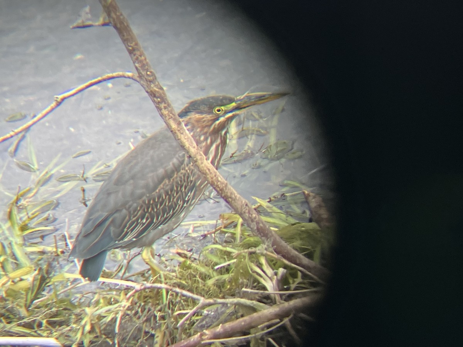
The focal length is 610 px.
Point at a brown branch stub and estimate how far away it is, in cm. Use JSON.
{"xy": [318, 209], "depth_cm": 69.2}
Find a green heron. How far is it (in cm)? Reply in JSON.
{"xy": [156, 183], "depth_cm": 72.4}
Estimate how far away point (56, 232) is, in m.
0.651
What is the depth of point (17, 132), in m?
0.622
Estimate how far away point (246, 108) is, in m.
0.679
